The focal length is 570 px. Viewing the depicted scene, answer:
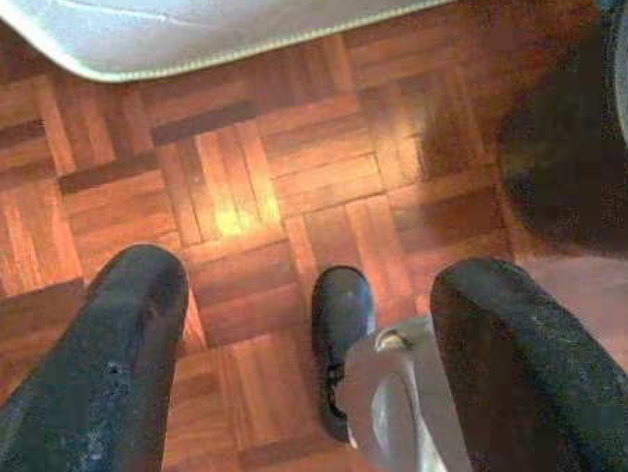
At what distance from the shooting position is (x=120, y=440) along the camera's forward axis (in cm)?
5.9

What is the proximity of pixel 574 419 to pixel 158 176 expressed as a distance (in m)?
0.629

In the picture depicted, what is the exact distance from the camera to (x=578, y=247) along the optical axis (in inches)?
23.68

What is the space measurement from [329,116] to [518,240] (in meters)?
0.261

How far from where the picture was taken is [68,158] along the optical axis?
0.646 meters

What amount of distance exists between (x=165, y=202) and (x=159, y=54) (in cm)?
16.9

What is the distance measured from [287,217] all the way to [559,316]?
1.908 feet

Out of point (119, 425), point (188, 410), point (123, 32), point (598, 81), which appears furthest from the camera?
point (188, 410)

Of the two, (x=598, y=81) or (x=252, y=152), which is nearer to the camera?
(x=598, y=81)

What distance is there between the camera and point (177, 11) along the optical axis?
477mm

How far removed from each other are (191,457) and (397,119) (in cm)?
46.3

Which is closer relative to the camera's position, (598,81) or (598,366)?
(598,366)

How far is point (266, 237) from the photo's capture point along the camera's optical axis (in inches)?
25.74

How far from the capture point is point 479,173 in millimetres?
665

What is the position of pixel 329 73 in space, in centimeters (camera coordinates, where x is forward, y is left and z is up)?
(65.8, -1.6, 18.7)

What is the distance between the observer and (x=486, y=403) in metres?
0.085

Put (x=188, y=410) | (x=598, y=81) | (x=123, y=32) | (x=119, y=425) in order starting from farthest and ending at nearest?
1. (x=188, y=410)
2. (x=123, y=32)
3. (x=598, y=81)
4. (x=119, y=425)

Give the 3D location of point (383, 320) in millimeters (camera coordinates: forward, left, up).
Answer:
(657, -79, -99)

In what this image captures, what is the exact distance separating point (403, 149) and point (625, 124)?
0.288 m

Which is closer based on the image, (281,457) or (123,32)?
(123,32)

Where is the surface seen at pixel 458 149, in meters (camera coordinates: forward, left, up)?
(0.664, -0.165, 0.098)

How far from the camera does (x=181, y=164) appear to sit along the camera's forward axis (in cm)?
65.0

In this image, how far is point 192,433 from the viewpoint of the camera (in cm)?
64.6
